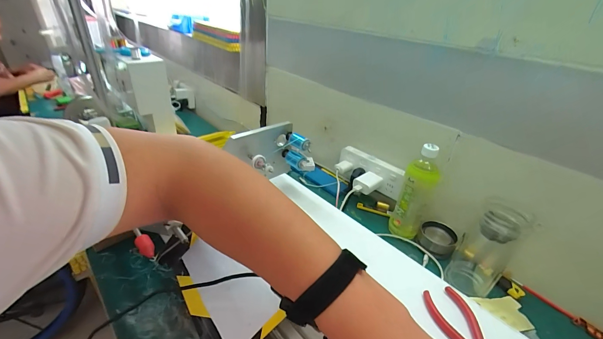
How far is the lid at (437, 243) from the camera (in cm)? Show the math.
Endpoints: (421, 226), (454, 250)
Actual span ≈ 8.9 cm
Apparent span = √((454 - 421)² + (250 - 226)²) = 41 px
Focal length ≈ 280 px
Distance from the camera = focal length · actual span / apparent span = 280 · 8.9 / 41 = 60.8 cm
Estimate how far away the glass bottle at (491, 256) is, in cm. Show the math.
Endpoints: (510, 208), (461, 292)
Actual span ≈ 17.5 cm
Apparent span = √((510 - 461)² + (292 - 208)²) = 97 px
Distance from the camera = focal length · actual span / apparent span = 280 · 17.5 / 97 = 50.5 cm
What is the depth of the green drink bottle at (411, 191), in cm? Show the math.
Endpoints: (433, 144), (402, 237)
Actual span ≈ 21.0 cm
Apparent span = √((433 - 402)² + (237 - 144)²) = 98 px
Distance from the camera = focal length · actual span / apparent span = 280 · 21.0 / 98 = 60.0 cm
